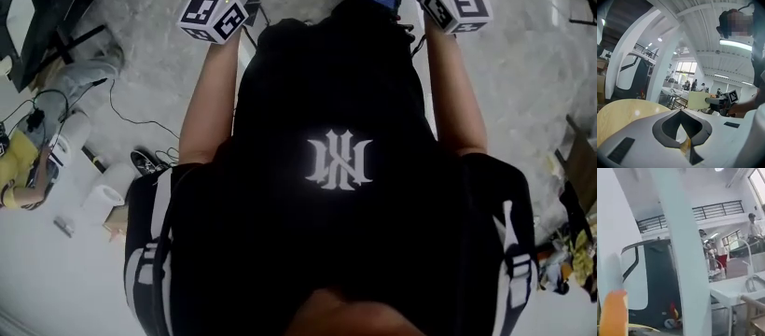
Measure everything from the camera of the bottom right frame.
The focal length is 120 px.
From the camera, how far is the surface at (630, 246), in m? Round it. 1.4
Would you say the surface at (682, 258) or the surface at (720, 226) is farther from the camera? surface at (720, 226)
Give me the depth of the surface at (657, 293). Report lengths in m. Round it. 1.3
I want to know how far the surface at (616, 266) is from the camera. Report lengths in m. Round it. 1.5
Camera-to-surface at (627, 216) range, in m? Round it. 3.0
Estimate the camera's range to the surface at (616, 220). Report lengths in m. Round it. 1.9
